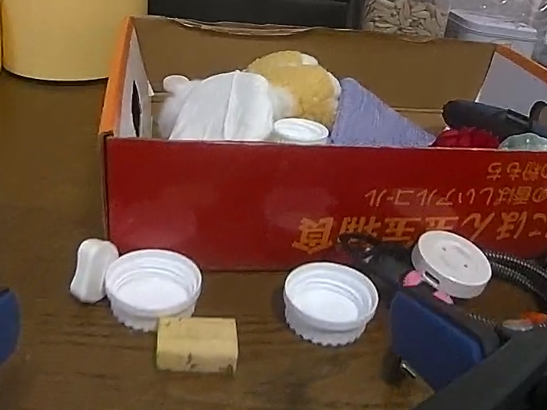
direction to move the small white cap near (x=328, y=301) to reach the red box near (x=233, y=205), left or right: left
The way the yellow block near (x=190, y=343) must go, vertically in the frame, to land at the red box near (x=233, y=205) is up.
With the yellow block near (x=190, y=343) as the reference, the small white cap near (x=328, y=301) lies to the right in the picture.
